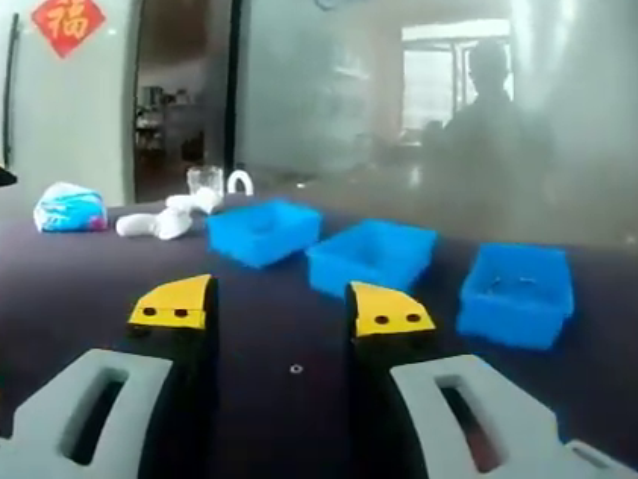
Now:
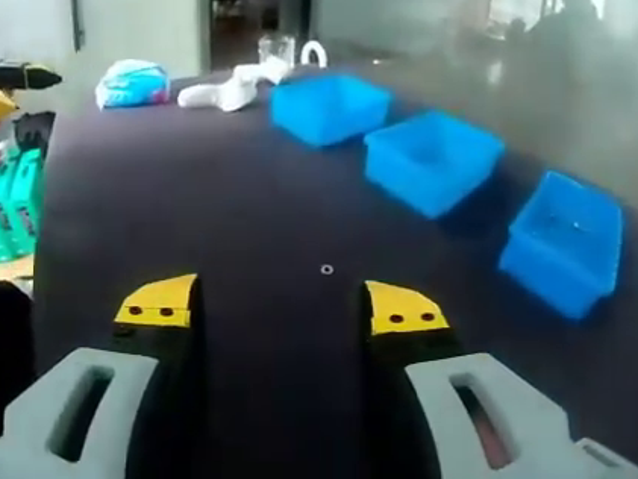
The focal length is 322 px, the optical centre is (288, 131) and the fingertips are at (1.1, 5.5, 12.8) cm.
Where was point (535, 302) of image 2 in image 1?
[501, 348]
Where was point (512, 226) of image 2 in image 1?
[463, 291]
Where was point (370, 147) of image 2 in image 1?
[312, 259]
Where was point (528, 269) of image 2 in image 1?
[486, 324]
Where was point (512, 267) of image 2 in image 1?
[471, 329]
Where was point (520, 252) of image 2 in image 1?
[475, 311]
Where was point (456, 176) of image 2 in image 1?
[399, 268]
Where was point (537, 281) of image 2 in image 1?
[498, 332]
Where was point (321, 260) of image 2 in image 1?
[288, 361]
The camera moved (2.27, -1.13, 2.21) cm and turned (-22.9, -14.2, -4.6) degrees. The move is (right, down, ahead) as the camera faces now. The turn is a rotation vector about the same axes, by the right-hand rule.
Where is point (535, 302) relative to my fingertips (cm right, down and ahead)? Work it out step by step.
In image 1: (501, 348)
Lens distortion: too large to triangulate
Depth ~ 18.8 cm
Right of the camera ~ 21.5 cm
Down from the camera ~ 14.9 cm
From the fingertips = (right, down, depth) - fingertips = (21.5, 14.9, 18.8) - (1.1, 5.5, 12.8) = (20.4, 9.4, 6.0) cm
Would closing now pinch that exact spot? no
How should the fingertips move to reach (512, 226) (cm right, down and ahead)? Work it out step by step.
In image 1: (463, 291)
Lens distortion: too large to triangulate
Depth ~ 22.0 cm
Right of the camera ~ 19.4 cm
Down from the camera ~ 8.2 cm
From the fingertips = (right, down, depth) - fingertips = (19.4, 8.2, 22.0) - (1.1, 5.5, 12.8) = (18.3, 2.7, 9.2) cm
Would closing now pinch that exact spot? no
